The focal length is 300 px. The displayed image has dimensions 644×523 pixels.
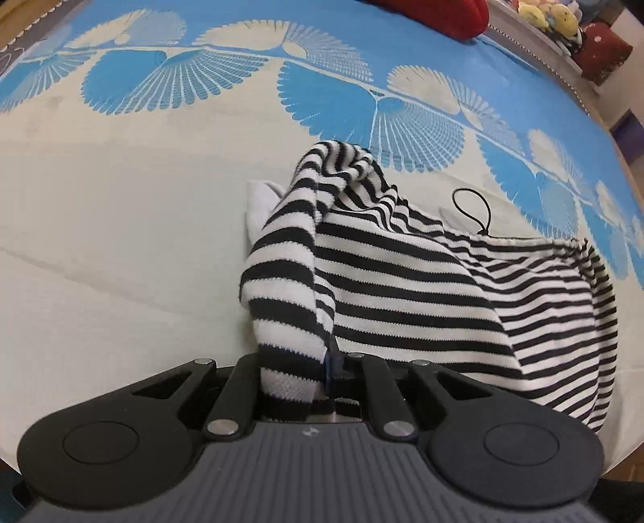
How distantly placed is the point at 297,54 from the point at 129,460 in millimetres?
467

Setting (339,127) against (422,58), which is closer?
(339,127)

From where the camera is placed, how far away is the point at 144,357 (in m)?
0.187

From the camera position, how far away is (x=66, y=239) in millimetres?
199

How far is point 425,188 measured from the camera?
1.000 ft

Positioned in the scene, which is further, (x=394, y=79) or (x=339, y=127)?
(x=394, y=79)

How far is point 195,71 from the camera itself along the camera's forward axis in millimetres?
301

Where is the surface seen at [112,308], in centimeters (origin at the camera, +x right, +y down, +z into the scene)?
(-15.6, 3.1, 19.3)

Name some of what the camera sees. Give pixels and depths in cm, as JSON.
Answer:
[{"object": "striped garment", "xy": [403, 274], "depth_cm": 21.0}, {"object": "bed", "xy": [121, 241], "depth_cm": 21.2}]

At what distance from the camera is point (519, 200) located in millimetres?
350

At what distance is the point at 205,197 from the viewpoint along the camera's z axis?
0.798 feet

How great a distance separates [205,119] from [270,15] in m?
0.326

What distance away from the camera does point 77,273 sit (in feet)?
0.634

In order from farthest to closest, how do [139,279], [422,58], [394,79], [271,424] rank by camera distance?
[422,58]
[394,79]
[139,279]
[271,424]

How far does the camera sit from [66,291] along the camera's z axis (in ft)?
0.608

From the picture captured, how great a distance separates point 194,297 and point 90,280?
0.094 metres

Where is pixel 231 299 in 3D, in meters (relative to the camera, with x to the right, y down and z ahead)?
(-0.062, 0.023, 0.219)

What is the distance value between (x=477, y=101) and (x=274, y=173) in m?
0.435
